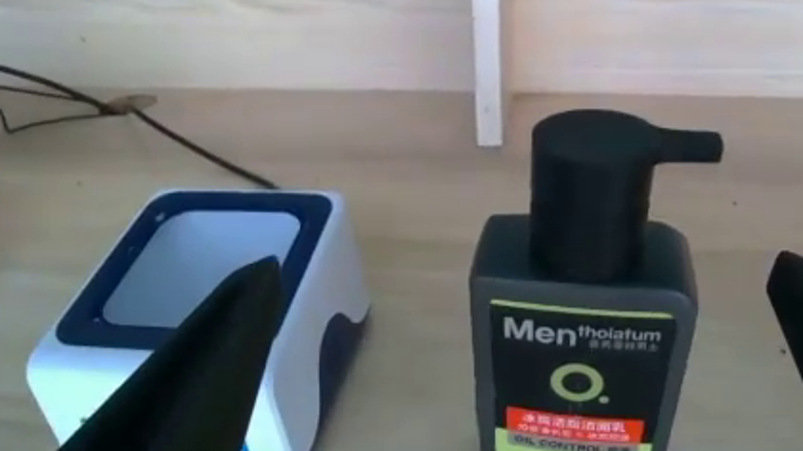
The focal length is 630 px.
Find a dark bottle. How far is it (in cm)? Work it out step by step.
Pixel: (584, 279)
Edge pixels: (470, 287), (695, 322)
Apparent size = √((695 − 470)² + (322 − 287)²) = 228 px
Real size ≈ 6.0 cm
Distance from the camera = focal length × real size / apparent size = 630 × 6.0 / 228 = 16.6 cm
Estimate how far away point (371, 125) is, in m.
0.470
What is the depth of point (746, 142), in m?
0.415
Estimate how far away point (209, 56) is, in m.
0.524
